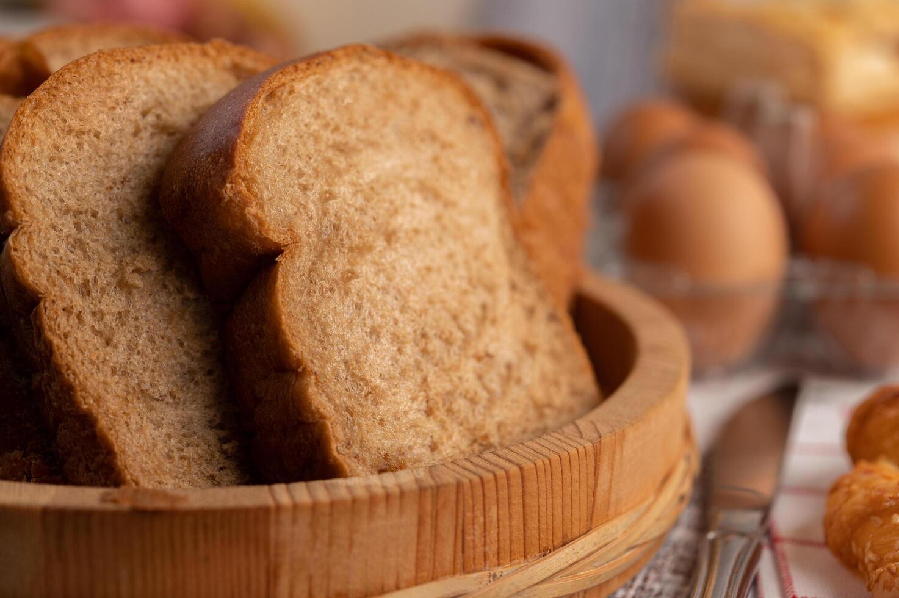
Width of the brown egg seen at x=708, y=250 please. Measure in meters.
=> around 0.046 meters
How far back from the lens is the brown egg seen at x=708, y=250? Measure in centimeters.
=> around 38.8 centimeters
